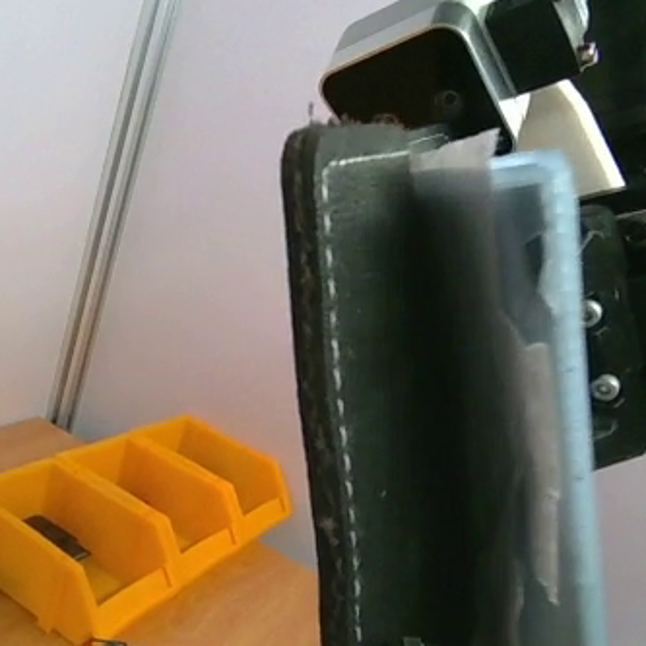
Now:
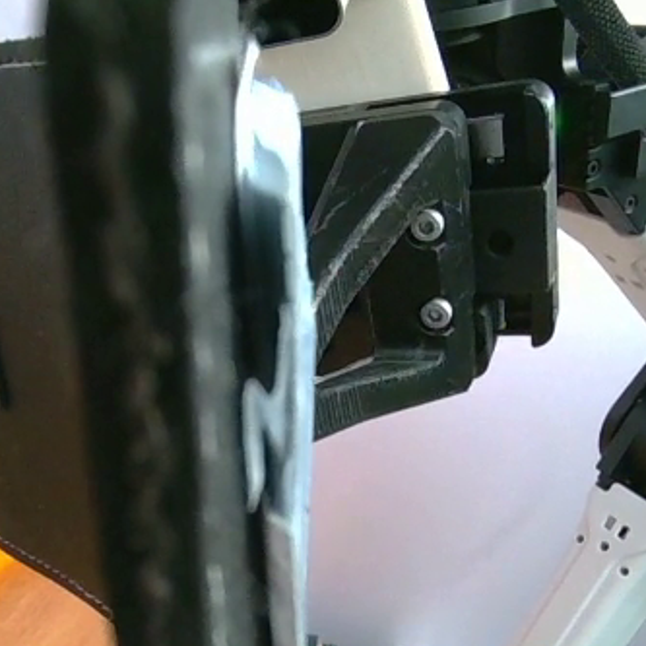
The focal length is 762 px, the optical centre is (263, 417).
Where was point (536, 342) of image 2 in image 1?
moved
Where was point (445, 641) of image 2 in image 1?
out of view
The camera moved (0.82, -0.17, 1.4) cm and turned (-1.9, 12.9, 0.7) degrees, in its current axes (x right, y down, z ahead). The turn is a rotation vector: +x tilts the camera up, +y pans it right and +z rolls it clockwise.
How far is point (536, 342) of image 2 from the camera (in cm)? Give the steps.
Match in image 1: it moved, so can't triangulate
Depth by eye ≈ 19.5 cm
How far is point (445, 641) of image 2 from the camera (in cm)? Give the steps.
Match in image 1: out of view, so can't triangulate
Depth by eye ≈ 84.9 cm
